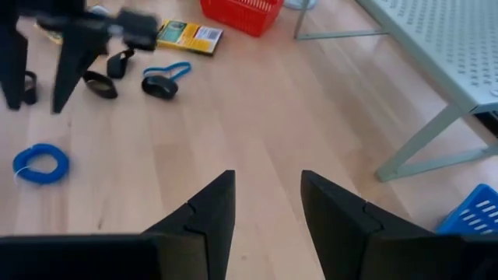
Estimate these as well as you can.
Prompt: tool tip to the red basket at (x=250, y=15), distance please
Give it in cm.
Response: 41.4cm

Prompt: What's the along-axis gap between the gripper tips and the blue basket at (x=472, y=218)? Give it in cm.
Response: 15.2cm

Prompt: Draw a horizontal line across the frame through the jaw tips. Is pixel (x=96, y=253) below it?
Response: Yes

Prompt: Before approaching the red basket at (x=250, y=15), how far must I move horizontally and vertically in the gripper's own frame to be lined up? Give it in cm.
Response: Left: 0.8cm and up: 10.5cm

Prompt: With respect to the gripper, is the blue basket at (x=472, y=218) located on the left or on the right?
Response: Right

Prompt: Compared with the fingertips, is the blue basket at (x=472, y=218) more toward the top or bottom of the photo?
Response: Bottom

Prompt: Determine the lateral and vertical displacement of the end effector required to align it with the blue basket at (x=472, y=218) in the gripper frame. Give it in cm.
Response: Right: 25.9cm and down: 14.0cm

